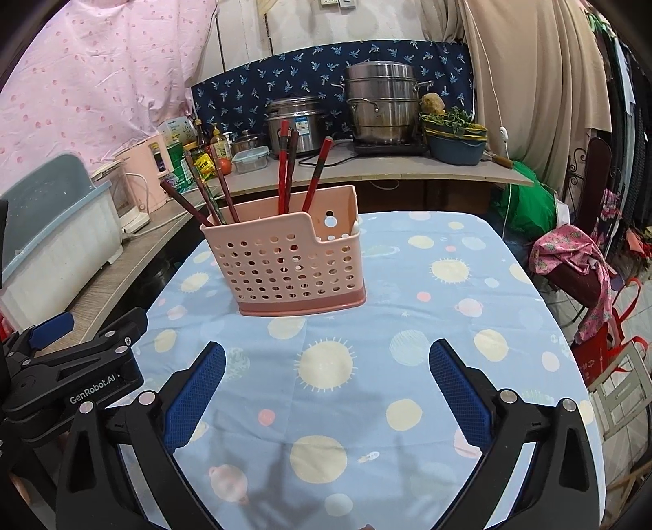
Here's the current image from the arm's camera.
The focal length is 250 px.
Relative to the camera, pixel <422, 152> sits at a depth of 81cm.
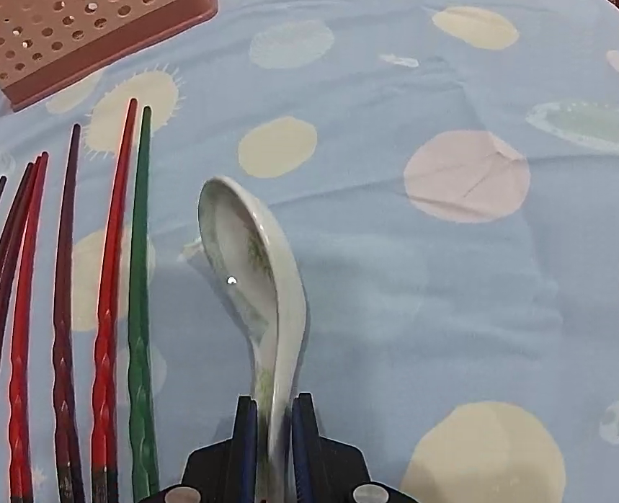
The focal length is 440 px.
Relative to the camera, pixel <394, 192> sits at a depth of 16cm.
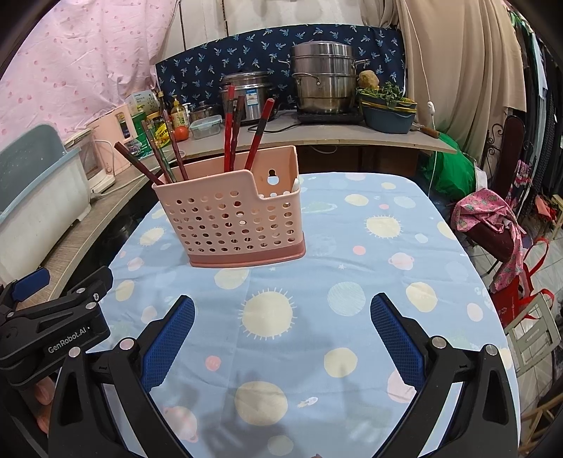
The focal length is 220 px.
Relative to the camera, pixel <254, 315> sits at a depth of 25cm.
